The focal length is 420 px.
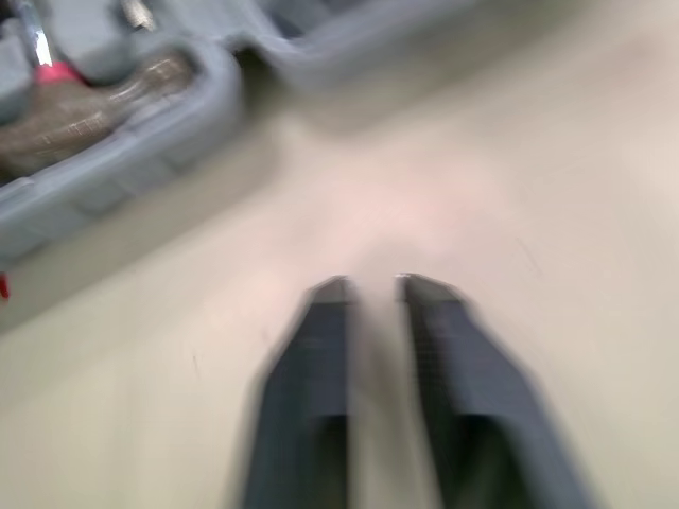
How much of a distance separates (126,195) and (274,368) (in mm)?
86

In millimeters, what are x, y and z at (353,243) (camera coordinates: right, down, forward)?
(3, -3, 111)

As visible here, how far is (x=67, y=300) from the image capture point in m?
0.125

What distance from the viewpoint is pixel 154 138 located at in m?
0.108

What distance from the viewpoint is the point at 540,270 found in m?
0.102

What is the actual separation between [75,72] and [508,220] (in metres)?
0.129

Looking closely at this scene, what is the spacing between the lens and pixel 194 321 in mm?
113

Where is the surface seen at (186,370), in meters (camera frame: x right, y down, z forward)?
(-0.041, 0.030, 0.108)

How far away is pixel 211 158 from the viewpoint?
130 mm

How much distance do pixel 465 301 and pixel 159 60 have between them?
104mm

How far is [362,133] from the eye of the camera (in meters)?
0.124

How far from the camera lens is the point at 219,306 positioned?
0.113 m

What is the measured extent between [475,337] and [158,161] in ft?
0.313

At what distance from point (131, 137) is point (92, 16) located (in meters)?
0.046

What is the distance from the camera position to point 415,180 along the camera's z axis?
11.6 cm

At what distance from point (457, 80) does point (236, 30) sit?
65 millimetres

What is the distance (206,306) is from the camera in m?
0.114

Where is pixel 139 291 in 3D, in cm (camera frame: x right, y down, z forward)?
(-5.9, 1.1, 12.1)
